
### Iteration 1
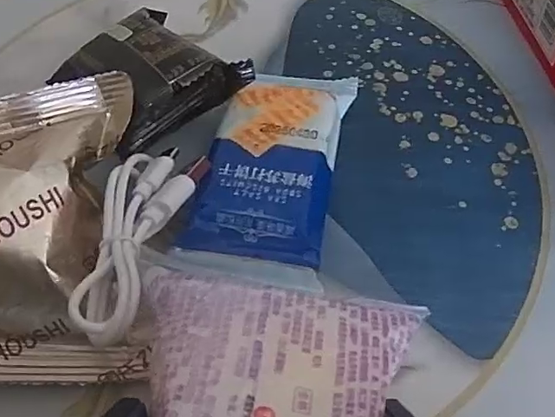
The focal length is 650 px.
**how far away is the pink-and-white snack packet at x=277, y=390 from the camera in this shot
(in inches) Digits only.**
5.1


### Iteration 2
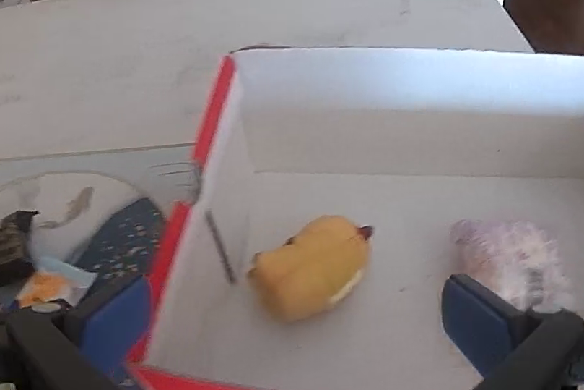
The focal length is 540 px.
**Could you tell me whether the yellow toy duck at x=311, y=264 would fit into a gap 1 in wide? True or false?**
False

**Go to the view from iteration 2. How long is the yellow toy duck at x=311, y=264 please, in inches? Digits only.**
3.1

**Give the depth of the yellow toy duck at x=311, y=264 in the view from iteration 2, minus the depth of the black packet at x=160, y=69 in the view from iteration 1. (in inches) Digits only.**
3.3

